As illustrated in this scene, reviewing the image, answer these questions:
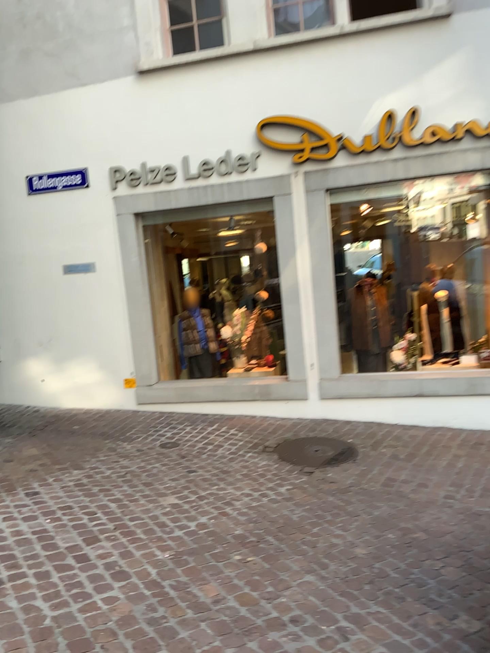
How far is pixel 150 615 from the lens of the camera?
2.33 meters

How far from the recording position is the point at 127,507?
345cm

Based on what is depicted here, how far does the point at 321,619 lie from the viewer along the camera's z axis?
233cm

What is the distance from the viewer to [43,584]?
2527mm

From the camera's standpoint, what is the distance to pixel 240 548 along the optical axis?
294cm

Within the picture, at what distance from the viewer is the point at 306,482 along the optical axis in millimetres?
4008

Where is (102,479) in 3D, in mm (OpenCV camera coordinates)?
(-1045, 1126, 3943)

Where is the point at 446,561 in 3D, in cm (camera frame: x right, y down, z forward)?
(105, 124, 285)

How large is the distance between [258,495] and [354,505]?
2.15 ft

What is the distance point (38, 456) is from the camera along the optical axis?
4426mm

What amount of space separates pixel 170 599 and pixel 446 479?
2.42 metres

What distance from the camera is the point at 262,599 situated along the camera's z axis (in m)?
2.46

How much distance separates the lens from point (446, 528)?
325 centimetres

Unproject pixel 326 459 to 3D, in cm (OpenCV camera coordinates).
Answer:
(67, 112, 453)
